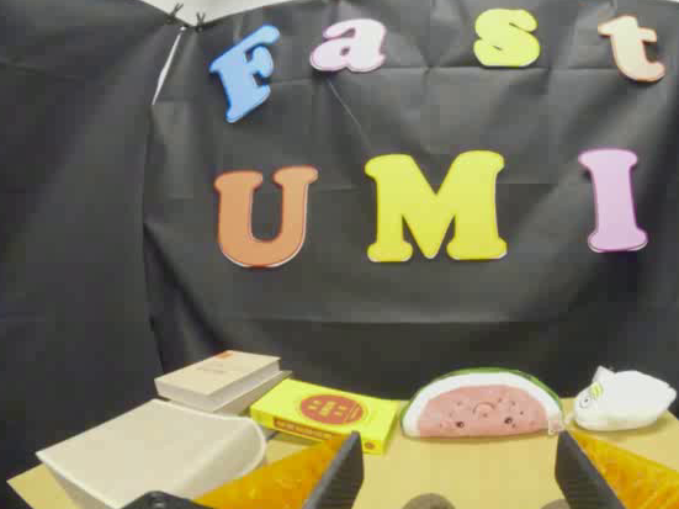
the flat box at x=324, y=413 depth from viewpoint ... 70.6 cm.
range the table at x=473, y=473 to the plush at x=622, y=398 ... 30.7 cm.
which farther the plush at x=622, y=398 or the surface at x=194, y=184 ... The surface at x=194, y=184.
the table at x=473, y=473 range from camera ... 52.3 cm.
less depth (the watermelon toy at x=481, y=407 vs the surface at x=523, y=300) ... The watermelon toy at x=481, y=407.
